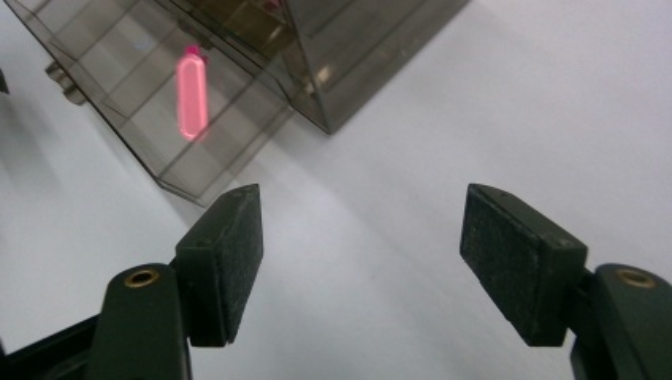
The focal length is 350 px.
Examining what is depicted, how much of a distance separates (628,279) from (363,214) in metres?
0.122

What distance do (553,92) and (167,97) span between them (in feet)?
0.780

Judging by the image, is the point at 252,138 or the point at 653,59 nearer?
the point at 252,138

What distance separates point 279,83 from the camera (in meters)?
0.151

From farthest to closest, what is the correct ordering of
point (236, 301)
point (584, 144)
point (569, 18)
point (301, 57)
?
1. point (569, 18)
2. point (584, 144)
3. point (301, 57)
4. point (236, 301)

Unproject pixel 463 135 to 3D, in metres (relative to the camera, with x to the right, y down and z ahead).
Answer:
(0.068, -0.029, 0.184)

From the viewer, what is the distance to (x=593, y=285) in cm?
6.3

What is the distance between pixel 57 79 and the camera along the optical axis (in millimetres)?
191

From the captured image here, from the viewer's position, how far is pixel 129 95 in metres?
0.243

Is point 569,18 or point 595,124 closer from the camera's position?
point 595,124

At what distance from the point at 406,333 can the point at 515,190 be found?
0.283 feet

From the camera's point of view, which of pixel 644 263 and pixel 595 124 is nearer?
pixel 644 263

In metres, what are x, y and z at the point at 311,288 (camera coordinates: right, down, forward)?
(-0.012, 0.048, 0.167)

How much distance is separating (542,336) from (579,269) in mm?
16

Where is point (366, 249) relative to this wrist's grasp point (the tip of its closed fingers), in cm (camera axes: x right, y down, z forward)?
(0.7, 2.3, 5.7)

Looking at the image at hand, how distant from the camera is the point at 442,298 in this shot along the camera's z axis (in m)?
0.155

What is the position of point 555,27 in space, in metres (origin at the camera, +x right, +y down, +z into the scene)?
(0.128, -0.095, 0.199)

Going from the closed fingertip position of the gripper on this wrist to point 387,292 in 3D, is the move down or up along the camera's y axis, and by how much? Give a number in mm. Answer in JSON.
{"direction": "down", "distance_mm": 41}

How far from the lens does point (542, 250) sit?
66 millimetres

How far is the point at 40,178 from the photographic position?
22.8cm

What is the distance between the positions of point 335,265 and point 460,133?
96mm

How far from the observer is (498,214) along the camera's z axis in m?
0.080

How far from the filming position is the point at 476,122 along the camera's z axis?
0.185m

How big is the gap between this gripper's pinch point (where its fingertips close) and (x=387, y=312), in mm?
68

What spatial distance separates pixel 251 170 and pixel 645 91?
0.696ft

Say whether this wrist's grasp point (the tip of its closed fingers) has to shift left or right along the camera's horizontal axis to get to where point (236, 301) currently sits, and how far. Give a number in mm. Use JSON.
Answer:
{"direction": "left", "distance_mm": 30}

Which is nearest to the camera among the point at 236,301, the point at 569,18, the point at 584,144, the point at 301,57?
the point at 236,301
